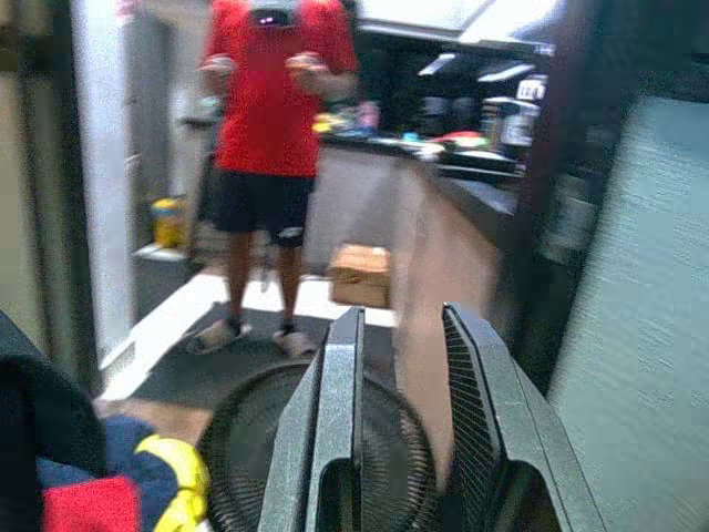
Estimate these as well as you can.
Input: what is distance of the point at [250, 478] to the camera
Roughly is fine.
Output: ~23 inches
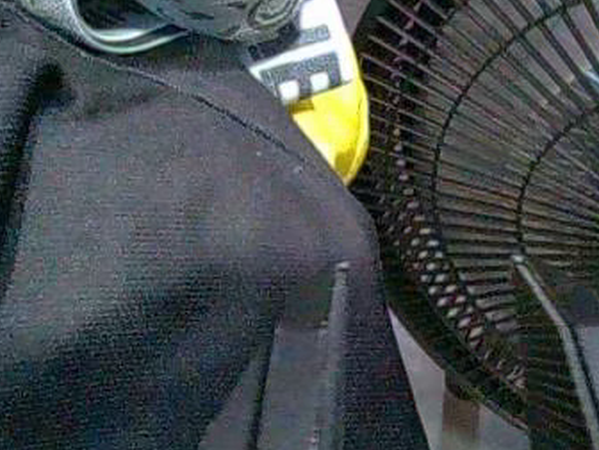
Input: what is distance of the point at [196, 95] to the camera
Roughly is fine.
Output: ~7 inches
